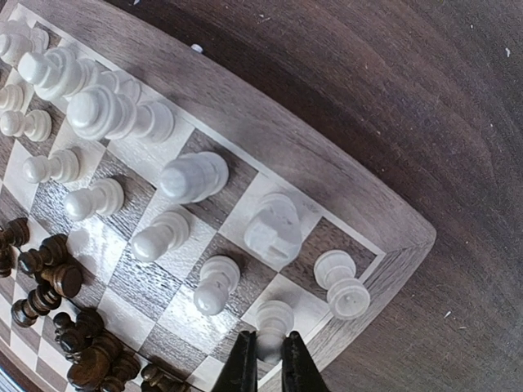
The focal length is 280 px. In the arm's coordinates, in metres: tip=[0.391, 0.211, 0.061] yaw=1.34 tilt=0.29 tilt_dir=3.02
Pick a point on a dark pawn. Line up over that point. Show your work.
Dark pawn: at (53, 253)
Spot straight below the gripper: (270, 342)
Offset right in the image ~ -0.106 m
Offset up in the image ~ 0.026 m
Image right, in the arm's axes = (cos(yaw), sin(yaw)) = (cos(1.34), sin(1.34)) = (0.229, 0.973)
Image up, in the arm's axes = (-sin(yaw), cos(yaw)) = (-0.973, 0.229)
Move = offset right * image right + offset up * image up = -0.106 * (0.229, 0.973) + 0.026 * (-0.973, 0.229) = (-0.050, -0.097) m
New position = tip + move = (0.391, 0.211) + (-0.050, -0.097) = (0.341, 0.114) m
Distance to move = sqrt((-0.050)**2 + (-0.097)**2) = 0.109 m
Lined up before the move (within 0.02 m)? 0.109 >= 0.02, so no
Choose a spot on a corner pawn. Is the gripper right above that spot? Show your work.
Corner pawn: at (104, 198)
Spot straight below the gripper: (270, 342)
Offset right in the image ~ -0.066 m
Offset up in the image ~ 0.052 m
Image right, in the arm's axes = (cos(yaw), sin(yaw)) = (cos(1.34), sin(1.34)) = (0.229, 0.973)
Image up, in the arm's axes = (-sin(yaw), cos(yaw)) = (-0.973, 0.229)
Move = offset right * image right + offset up * image up = -0.066 * (0.229, 0.973) + 0.052 * (-0.973, 0.229) = (-0.066, -0.052) m
New position = tip + move = (0.391, 0.211) + (-0.066, -0.052) = (0.325, 0.159) m
Distance to move = sqrt((-0.066)**2 + (-0.052)**2) = 0.084 m
Lined up (within 0.02 m)? 0.084 >= 0.02, so no
